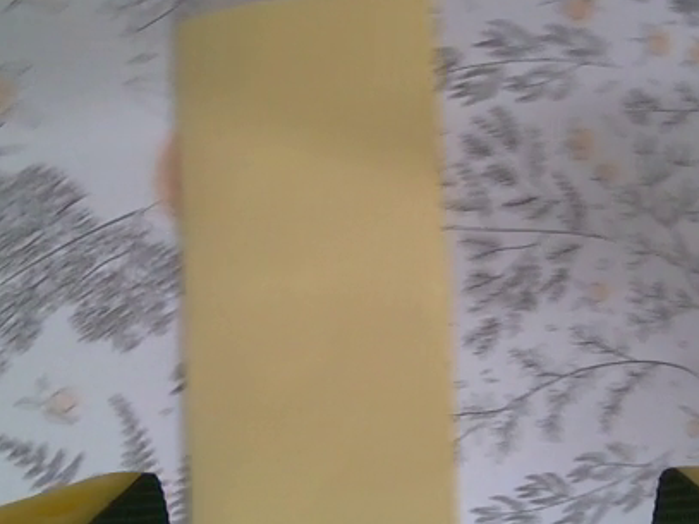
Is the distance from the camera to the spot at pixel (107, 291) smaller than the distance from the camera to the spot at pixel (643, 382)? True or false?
True
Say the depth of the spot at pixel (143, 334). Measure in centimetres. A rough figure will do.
24 cm
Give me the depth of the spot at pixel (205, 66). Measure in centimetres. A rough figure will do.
24 cm
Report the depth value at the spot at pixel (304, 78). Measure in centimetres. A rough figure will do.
22 cm
